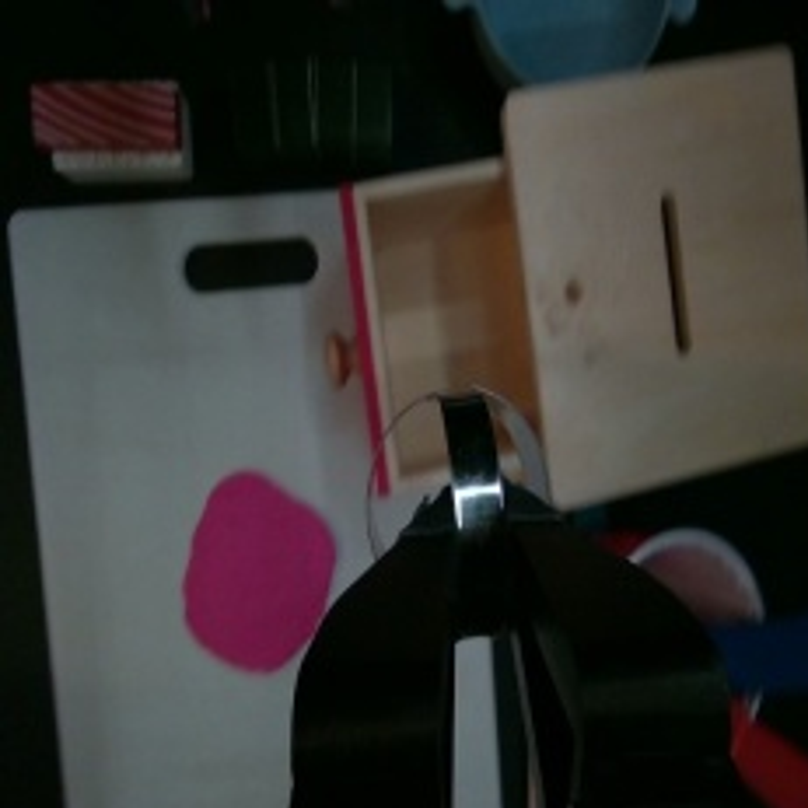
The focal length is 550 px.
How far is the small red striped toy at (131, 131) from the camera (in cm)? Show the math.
Physical size ≈ 8.4 cm
Edge pixels: (33, 131), (187, 131)
Size in the image = 187 − 33 = 154 px
Distance = focal length × physical size ÷ size in the image = 550 × 8.4 ÷ 154 = 30.0 cm
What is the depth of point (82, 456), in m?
0.332
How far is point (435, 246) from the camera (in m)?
0.352
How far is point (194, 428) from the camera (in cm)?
34.0
